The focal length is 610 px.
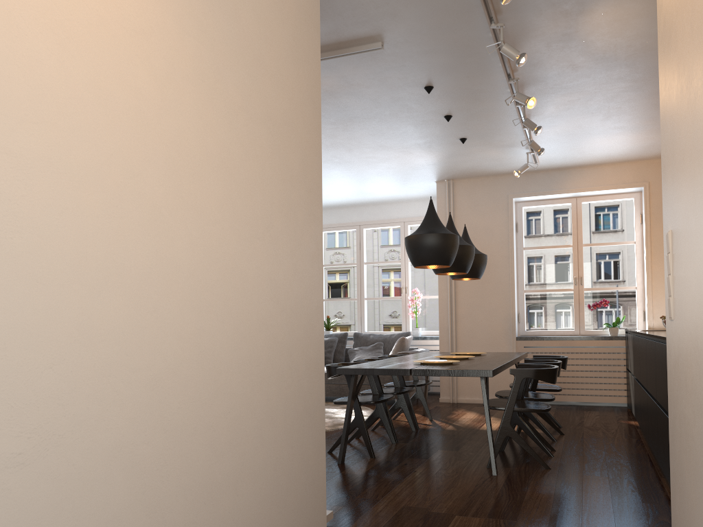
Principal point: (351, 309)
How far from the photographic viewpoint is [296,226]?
8.01ft

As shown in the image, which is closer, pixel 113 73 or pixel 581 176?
pixel 113 73

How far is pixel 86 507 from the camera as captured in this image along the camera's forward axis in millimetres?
1390

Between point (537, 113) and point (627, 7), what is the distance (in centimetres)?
175

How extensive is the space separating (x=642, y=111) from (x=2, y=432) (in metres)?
5.51

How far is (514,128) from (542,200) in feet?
6.62

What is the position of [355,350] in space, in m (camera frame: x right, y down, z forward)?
(0.05, 0.56, 8.16)

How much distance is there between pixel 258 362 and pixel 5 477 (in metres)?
1.01

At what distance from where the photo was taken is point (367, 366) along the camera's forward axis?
172 inches

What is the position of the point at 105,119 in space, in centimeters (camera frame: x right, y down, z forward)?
(-60, -46, 147)

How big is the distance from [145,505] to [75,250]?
2.22ft

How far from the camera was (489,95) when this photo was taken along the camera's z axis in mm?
4813

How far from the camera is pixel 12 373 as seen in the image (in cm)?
122

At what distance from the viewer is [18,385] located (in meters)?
1.23

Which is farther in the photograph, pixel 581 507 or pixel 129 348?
pixel 581 507

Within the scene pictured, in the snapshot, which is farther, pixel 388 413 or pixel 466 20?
pixel 388 413

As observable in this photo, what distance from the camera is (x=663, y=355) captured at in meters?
3.49

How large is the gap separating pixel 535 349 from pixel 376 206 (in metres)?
3.22

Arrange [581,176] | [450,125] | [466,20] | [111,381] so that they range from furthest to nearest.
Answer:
[581,176] → [450,125] → [466,20] → [111,381]

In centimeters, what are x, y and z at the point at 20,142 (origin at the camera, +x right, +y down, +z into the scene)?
(-68, -34, 125)

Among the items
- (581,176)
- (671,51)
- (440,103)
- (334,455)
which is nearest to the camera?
(671,51)

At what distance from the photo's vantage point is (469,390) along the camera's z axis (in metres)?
7.49

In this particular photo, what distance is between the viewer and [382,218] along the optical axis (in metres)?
8.95
